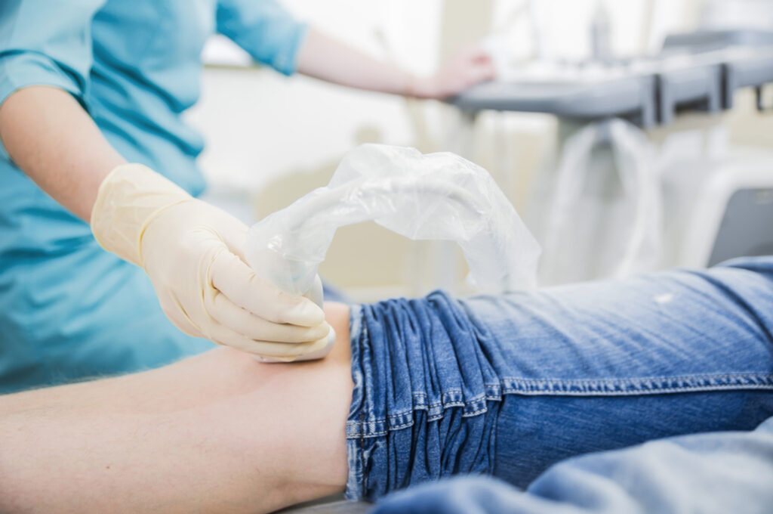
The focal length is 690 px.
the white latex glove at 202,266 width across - 0.088 metres
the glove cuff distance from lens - 0.553 metres
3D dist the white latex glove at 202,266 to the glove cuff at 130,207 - 0.097 metres
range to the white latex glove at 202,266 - 0.505 metres
